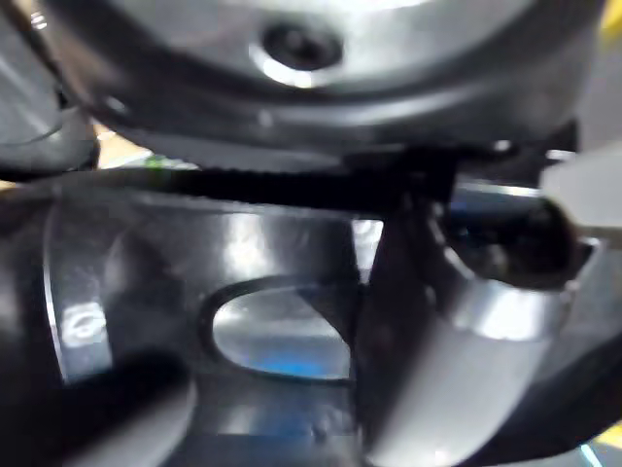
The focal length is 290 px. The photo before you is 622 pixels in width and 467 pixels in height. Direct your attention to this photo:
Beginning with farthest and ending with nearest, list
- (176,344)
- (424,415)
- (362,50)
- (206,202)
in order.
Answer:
(176,344)
(206,202)
(424,415)
(362,50)

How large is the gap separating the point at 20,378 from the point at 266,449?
4.07 inches

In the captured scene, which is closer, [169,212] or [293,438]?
[169,212]

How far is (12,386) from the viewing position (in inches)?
4.07

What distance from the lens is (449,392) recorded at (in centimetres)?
5.7

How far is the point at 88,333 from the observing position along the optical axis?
11.2 cm

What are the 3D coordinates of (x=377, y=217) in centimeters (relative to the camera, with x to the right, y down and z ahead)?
(1.6, -0.9, 8.4)

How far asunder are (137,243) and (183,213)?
2.4 centimetres

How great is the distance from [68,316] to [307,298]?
0.092 metres

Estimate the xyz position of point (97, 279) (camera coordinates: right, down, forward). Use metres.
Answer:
(-0.087, 0.012, 0.111)

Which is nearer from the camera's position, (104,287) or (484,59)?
(484,59)

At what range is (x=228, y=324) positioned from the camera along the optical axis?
0.407ft

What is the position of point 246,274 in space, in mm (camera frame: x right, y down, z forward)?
(-31, 10, 116)

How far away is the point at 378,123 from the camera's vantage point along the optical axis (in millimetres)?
45

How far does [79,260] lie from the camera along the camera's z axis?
0.358ft

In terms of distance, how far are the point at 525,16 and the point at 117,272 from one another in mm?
135

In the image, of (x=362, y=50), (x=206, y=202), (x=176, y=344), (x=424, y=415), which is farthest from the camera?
(x=176, y=344)

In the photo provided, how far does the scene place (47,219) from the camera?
100 millimetres

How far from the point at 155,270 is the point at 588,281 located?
183mm

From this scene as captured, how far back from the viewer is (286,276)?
0.116 meters

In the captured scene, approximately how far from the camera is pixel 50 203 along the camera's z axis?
0.321 feet

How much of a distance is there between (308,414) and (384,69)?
14.5cm

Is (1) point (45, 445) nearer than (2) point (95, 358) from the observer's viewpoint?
Yes
